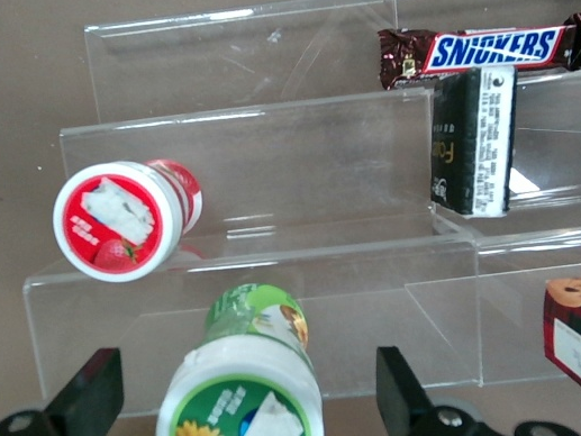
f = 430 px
Between the surface at x=550, y=30 and the green gum at x=241, y=405, the one closer to the camera is the green gum at x=241, y=405.
From the viewpoint, the surface at x=202, y=53 is farther than the surface at x=469, y=198 by approximately 11.8 cm.
The segment joining the green gum at x=241, y=405 and the surface at x=469, y=198 has a length of 15.4 cm.
The 3D distance between the surface at x=76, y=159 and the surface at x=202, y=53 comes to 13.7 cm.
From the camera's viewpoint, the farther of the surface at x=328, y=69 and the surface at x=76, y=159 is the surface at x=328, y=69.
